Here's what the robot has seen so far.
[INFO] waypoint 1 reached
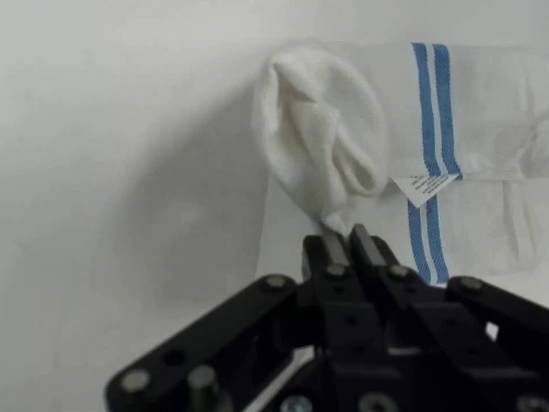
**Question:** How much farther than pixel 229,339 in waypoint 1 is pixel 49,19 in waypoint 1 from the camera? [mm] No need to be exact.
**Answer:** Approximately 155 mm.

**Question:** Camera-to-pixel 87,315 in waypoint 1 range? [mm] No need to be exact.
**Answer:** Approximately 263 mm.

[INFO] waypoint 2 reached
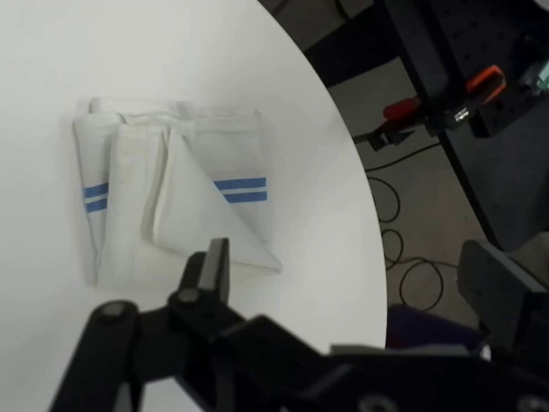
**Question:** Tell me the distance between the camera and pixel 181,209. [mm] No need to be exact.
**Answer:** Approximately 426 mm.

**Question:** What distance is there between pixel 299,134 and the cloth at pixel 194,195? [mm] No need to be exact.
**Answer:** Approximately 133 mm.

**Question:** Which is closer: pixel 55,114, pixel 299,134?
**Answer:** Pixel 55,114.

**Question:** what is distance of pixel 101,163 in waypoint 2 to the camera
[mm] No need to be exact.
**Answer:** Approximately 395 mm.

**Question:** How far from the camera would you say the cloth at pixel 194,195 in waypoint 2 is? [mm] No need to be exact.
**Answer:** Approximately 430 mm.

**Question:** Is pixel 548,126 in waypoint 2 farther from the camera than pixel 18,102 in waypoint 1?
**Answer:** Yes.

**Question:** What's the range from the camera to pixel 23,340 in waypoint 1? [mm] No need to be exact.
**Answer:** Approximately 254 mm.

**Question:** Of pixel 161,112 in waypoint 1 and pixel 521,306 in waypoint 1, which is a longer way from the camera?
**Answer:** Pixel 161,112 in waypoint 1.

